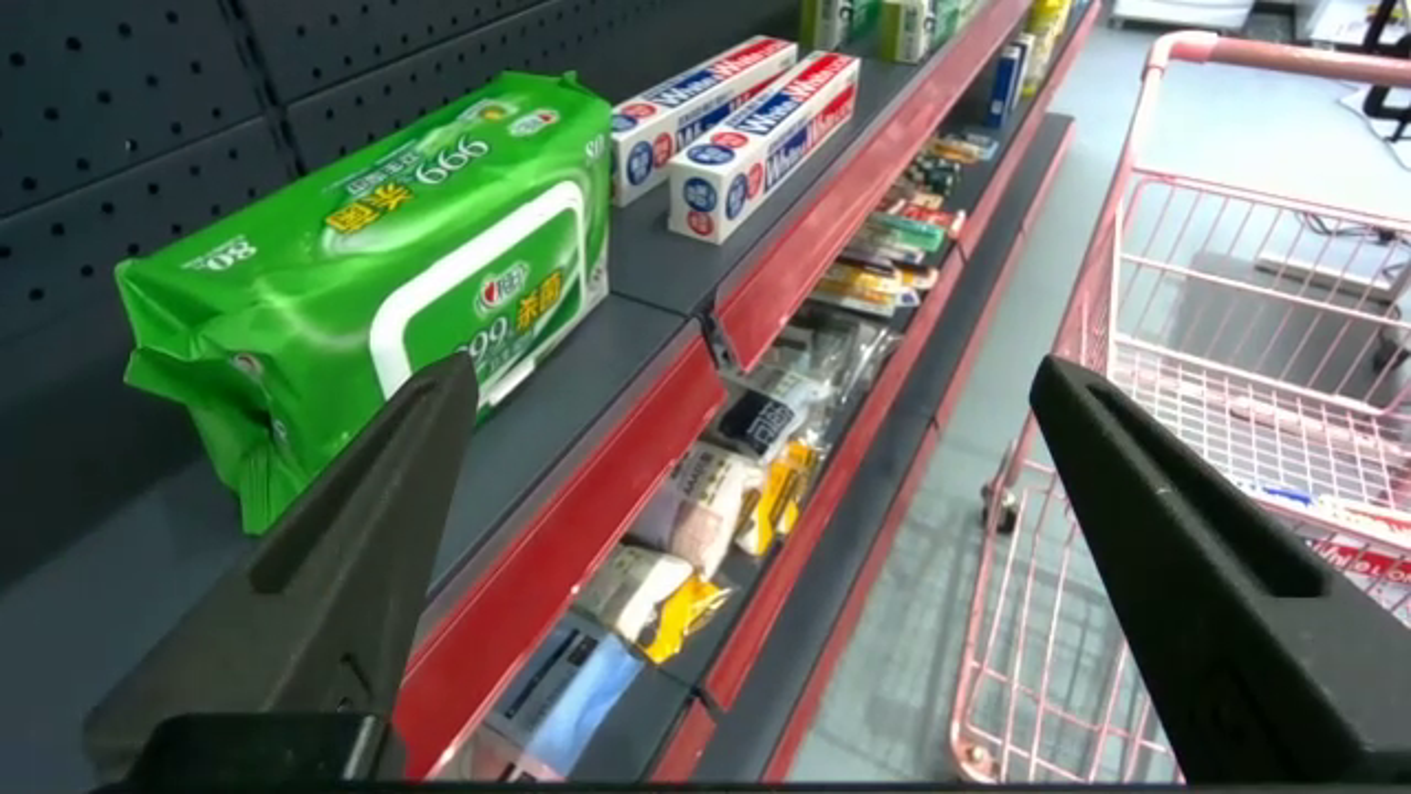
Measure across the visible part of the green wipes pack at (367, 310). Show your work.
True size: about 19.1 cm
Edge pixels: (178, 405), (609, 191)
Apparent size = sqrt((609 - 178)^2 + (405 - 191)^2) = 481 px
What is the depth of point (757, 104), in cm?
45.9
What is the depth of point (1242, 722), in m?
0.078
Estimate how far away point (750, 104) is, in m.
0.459
